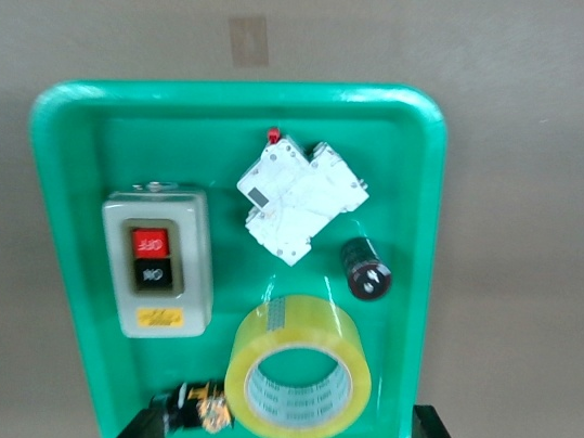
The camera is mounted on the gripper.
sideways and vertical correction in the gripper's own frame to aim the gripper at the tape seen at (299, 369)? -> left by 0.5 cm, then down by 5.6 cm
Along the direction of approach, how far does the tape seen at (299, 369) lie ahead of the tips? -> roughly 20.3 cm
